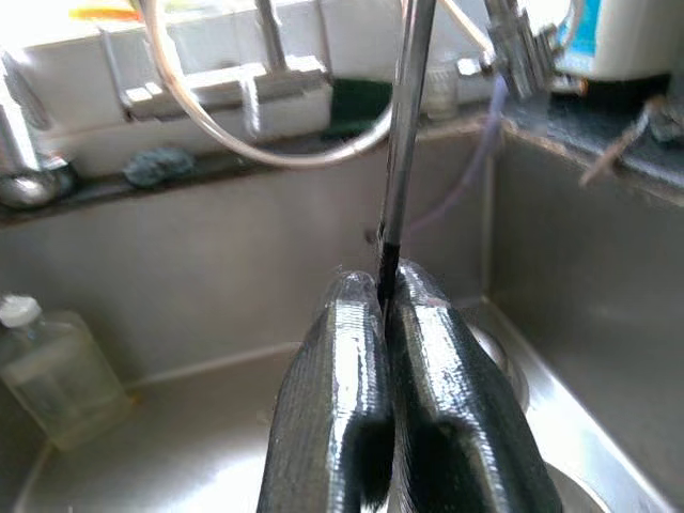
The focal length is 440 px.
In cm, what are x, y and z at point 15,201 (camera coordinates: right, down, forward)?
(-29.8, -5.2, 38.8)

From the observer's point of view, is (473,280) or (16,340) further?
(473,280)

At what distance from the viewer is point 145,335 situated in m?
0.469

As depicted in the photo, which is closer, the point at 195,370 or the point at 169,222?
the point at 169,222

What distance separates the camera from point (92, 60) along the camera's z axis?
0.385 meters

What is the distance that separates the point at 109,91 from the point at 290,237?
216 mm

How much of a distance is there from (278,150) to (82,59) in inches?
7.45

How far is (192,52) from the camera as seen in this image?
0.410 meters

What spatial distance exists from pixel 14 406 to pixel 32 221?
17.6 centimetres

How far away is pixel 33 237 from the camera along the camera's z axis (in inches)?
15.60

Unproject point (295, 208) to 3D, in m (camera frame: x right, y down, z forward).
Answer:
(-0.050, -0.050, 0.436)

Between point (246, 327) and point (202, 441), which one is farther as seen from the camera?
point (246, 327)

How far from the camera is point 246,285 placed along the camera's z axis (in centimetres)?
46.6

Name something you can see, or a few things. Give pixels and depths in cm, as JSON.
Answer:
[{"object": "thin rod", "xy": [399, 139], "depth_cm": 7.5}]

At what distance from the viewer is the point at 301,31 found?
1.293 ft

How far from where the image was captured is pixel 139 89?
0.385 m

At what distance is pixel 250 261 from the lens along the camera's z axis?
0.453 meters

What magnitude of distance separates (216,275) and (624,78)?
41.6cm
